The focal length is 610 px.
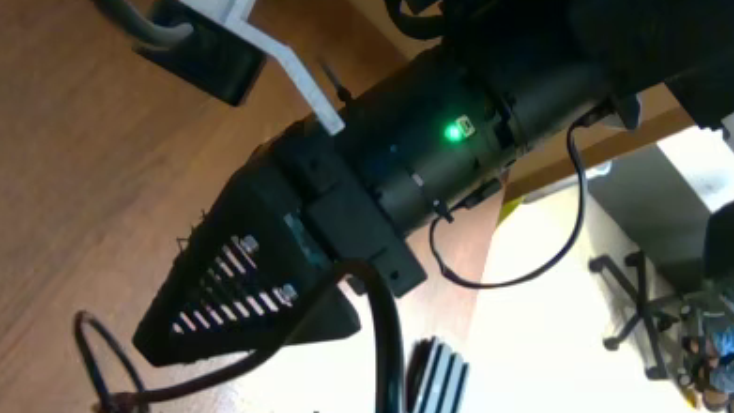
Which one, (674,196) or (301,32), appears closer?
(301,32)

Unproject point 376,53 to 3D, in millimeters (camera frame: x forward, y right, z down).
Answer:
(796, 13, -195)

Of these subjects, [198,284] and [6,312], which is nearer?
[198,284]

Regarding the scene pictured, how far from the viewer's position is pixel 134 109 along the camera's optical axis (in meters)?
0.542

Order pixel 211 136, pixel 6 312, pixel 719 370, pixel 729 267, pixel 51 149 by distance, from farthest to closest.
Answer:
1. pixel 719 370
2. pixel 729 267
3. pixel 211 136
4. pixel 51 149
5. pixel 6 312

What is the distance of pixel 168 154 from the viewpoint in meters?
0.546

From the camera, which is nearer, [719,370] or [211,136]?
[211,136]

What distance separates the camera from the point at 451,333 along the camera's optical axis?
2.253 feet

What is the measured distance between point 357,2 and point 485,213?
1.051 feet

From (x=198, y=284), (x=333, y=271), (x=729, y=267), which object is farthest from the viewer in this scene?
(x=729, y=267)

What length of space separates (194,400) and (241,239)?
317 mm

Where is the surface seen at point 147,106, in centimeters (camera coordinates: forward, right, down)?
(55.1, -19.2, -8.7)

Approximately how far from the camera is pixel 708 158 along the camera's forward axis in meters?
2.546

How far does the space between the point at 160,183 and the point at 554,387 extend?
6.260 feet

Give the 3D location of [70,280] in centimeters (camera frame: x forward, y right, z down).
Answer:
(45.2, -21.7, 5.5)

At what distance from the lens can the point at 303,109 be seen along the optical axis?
67.1cm

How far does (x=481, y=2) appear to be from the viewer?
0.223 m

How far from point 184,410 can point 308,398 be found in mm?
116

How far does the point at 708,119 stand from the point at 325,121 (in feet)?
0.417

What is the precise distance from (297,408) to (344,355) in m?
0.075

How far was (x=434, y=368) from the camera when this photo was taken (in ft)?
2.029

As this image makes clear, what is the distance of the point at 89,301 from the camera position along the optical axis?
45.4cm

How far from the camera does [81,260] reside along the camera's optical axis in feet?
1.520
